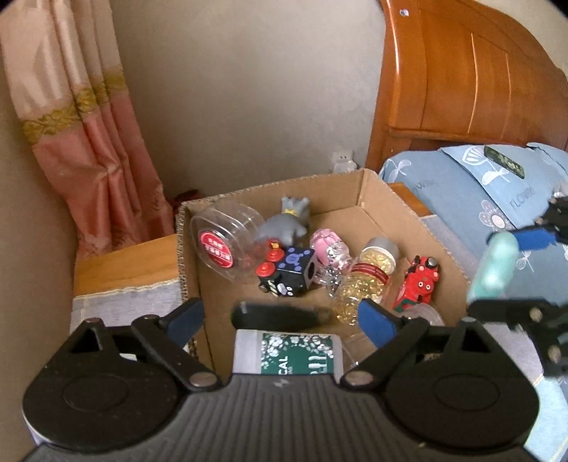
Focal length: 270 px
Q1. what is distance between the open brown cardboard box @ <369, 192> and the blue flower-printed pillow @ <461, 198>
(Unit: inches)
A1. Somewhere around 16.9 inches.

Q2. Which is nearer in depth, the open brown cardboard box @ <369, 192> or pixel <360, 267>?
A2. It's pixel <360, 267>.

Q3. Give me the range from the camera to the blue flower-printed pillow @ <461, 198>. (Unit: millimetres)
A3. Around 580 millimetres.

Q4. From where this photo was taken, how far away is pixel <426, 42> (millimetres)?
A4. The depth is 519 millimetres.

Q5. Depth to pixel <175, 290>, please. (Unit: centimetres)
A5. It's 28.1 centimetres away.

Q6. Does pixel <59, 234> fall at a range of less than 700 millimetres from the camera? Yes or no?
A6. yes

